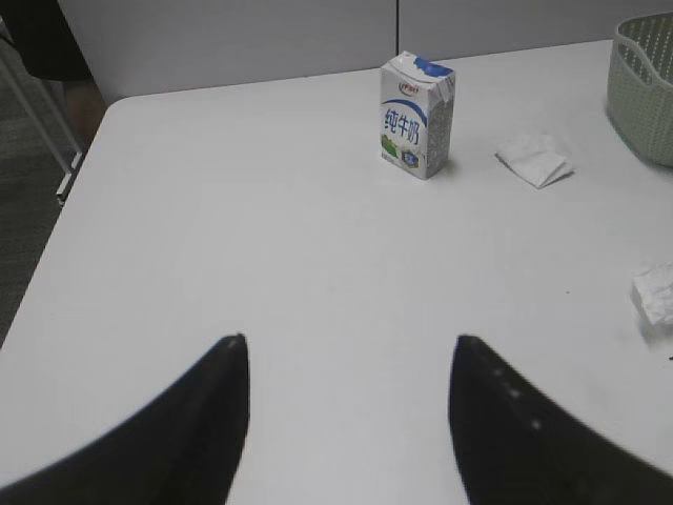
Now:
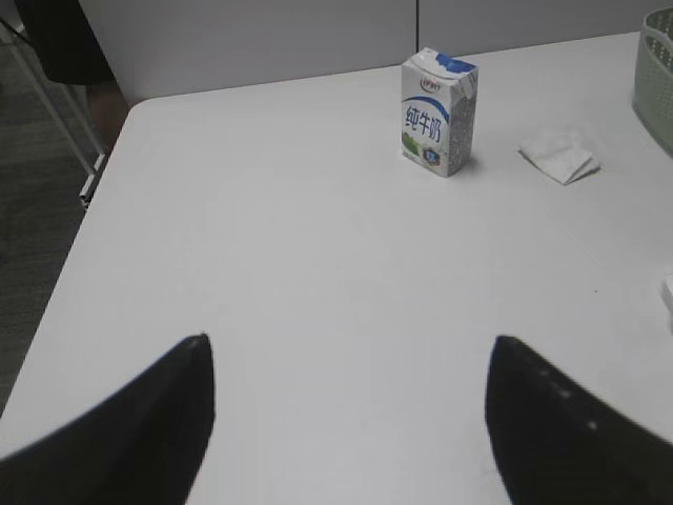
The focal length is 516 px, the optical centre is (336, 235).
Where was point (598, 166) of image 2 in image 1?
[572, 170]
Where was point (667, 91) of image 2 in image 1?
[638, 97]
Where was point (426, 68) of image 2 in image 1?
[404, 72]
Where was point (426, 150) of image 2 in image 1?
[404, 153]
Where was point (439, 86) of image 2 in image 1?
[417, 90]
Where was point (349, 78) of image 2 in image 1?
[329, 80]
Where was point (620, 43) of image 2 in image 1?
[594, 51]
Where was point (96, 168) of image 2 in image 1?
[73, 167]
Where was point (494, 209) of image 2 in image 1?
[471, 212]
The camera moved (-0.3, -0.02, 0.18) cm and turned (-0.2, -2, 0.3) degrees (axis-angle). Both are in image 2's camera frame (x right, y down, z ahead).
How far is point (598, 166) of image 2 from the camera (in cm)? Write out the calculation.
In image 1: (572, 170)
Lens distortion: small
Corrected for the turn = (572, 170) rotated by (0.2, 2, -0.3) degrees = (594, 166)
Parallax in x = 594 − 598 = -4 px, too small to triangulate
Estimated depth ≈ 49.5 cm
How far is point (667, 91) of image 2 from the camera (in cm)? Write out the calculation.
In image 1: (638, 97)
Lens distortion: small
Corrected for the turn = (638, 97) rotated by (0.2, 2, -0.3) degrees = (662, 90)
Parallax in x = 662 − 667 = -5 px, too small to triangulate
Estimated depth ≈ 47.2 cm
